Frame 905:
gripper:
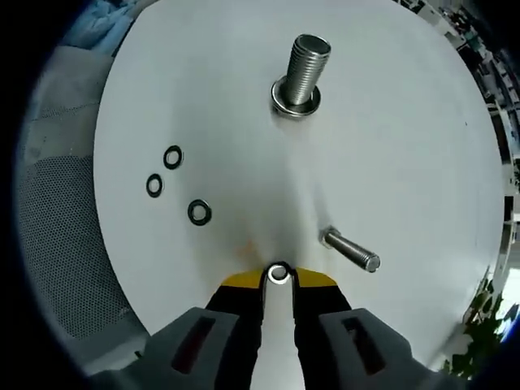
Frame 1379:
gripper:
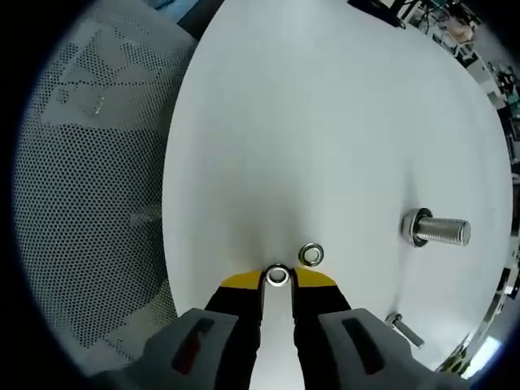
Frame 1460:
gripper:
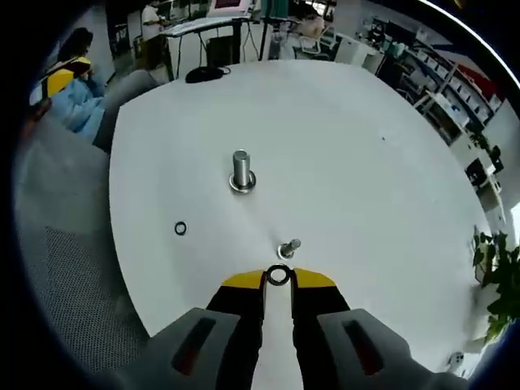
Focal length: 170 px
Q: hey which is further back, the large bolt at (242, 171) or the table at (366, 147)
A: table
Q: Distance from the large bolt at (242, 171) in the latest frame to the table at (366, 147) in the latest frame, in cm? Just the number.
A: 28
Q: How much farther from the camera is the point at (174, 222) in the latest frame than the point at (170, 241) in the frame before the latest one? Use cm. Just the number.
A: 8
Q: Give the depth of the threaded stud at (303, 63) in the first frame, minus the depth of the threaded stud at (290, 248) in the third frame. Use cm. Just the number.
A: -9
